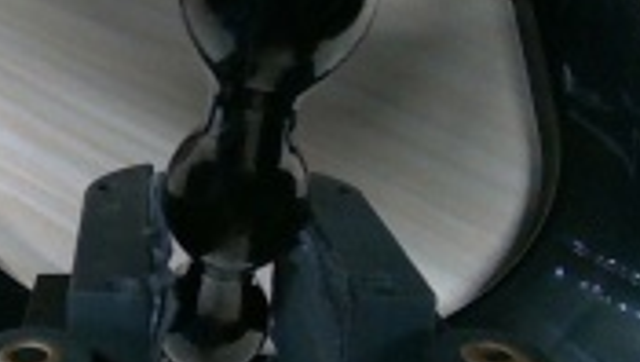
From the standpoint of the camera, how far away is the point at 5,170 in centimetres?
21.2

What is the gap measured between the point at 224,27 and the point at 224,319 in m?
0.038

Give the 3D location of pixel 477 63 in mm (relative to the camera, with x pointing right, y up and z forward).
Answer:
(50, 39, 282)

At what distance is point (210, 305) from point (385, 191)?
0.477ft

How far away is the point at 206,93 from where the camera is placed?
0.248 m

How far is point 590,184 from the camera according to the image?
0.240 m

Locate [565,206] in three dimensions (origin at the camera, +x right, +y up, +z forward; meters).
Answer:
(0.064, -0.007, 0.233)

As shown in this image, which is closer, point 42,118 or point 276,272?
point 276,272

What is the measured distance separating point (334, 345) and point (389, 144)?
0.562ft

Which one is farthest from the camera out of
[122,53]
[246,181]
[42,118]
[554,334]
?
[122,53]

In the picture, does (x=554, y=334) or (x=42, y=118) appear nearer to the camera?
(x=554, y=334)

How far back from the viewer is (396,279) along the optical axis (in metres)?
0.084

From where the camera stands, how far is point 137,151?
8.95 inches

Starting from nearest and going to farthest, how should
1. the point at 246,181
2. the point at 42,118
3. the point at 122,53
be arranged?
the point at 246,181 → the point at 42,118 → the point at 122,53

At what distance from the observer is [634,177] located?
24.5cm

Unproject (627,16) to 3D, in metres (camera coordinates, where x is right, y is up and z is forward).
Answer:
(0.098, 0.054, 0.288)

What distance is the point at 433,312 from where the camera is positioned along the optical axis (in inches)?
3.24

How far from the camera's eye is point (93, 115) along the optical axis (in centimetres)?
23.2

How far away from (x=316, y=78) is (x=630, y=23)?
9.05 inches

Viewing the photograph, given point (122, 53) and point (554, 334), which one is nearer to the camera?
point (554, 334)

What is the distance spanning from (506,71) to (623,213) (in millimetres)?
69

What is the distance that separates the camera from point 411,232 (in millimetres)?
231
